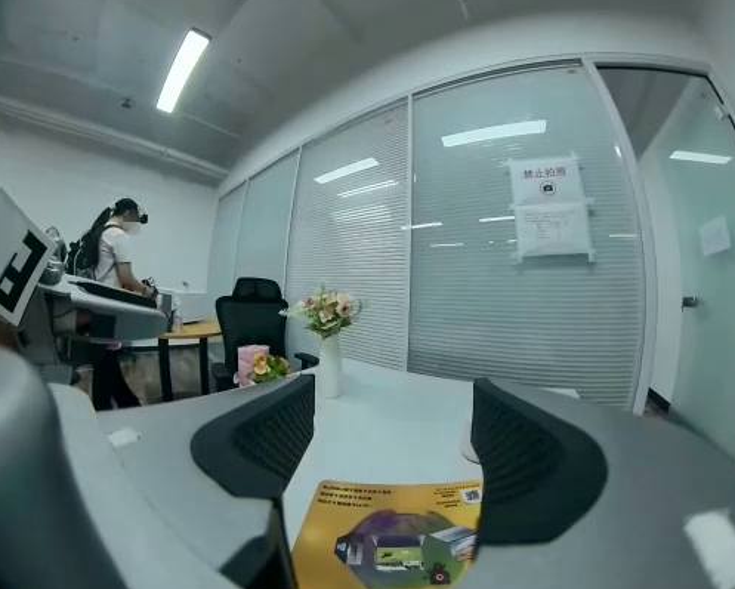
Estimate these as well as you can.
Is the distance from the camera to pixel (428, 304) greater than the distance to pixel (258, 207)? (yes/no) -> No.
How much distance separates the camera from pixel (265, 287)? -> Around 1.51 m.
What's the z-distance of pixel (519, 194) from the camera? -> Around 0.77 m.
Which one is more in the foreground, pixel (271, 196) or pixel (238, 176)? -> Pixel (271, 196).
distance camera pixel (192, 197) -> Around 2.74 m.
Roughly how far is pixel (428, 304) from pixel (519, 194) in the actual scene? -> Around 0.66 m.
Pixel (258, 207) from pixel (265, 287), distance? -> Around 1.09 m.
